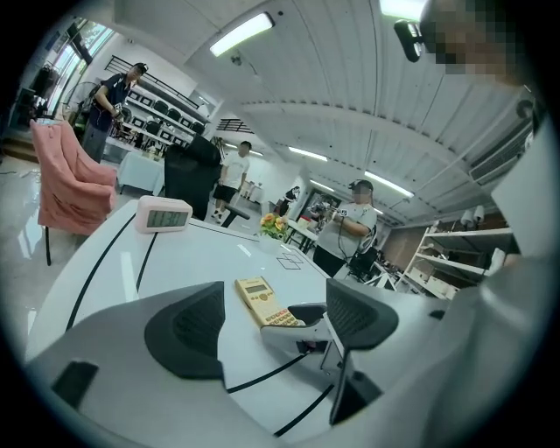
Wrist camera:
- Depth to pixel (380, 160), please.
- 2.42 metres
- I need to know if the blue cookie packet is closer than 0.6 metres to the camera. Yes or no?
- I can't tell, because I don't see any blue cookie packet.
- Where in the image do you see the calculator, and how far from the camera (in m)?
- (261, 299), 0.24 metres
